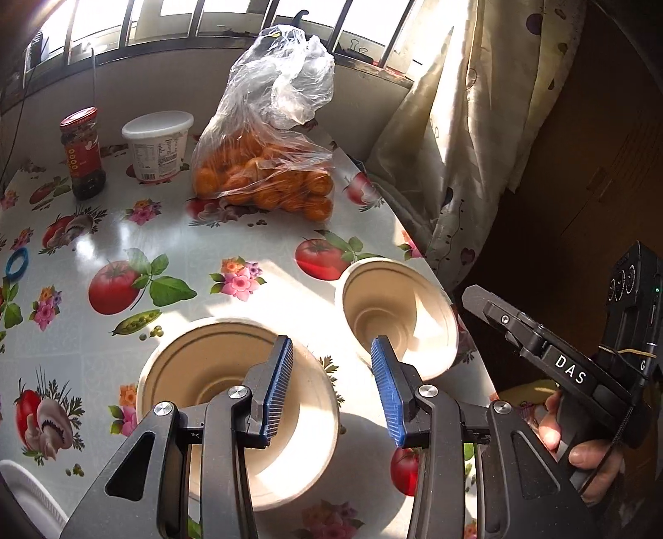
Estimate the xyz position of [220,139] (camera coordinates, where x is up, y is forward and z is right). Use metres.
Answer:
(0.174, 0.265, -0.138)

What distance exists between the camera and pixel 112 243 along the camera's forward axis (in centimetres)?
22.1

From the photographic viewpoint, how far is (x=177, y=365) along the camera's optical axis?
0.146m

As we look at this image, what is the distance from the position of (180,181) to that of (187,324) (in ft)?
0.805

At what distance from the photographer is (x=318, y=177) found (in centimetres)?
31.3

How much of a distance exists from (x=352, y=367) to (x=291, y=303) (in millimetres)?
89

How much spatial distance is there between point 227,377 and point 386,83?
2.143 ft

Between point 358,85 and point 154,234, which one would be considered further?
point 358,85

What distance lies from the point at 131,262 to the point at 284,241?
0.187 m

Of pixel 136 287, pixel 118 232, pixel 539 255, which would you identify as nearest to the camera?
pixel 136 287

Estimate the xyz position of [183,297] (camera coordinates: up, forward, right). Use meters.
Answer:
(-0.019, 0.219, -0.143)

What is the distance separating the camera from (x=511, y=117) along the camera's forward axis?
327 millimetres

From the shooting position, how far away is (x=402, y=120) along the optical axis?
19.88 inches

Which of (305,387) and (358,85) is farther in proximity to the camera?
(358,85)

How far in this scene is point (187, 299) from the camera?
0.219 metres

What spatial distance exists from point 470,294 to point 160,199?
0.381 m

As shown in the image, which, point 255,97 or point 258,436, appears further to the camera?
point 255,97

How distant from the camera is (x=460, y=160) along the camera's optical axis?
16.93 inches

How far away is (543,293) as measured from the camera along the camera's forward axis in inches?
25.70

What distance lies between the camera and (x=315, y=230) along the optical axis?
0.335 m

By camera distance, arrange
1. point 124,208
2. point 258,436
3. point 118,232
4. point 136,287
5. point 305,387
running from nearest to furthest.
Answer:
point 258,436
point 305,387
point 136,287
point 118,232
point 124,208

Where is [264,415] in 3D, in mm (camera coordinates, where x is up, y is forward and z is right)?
(-43, 71, -21)

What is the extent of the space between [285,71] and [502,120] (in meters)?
0.423
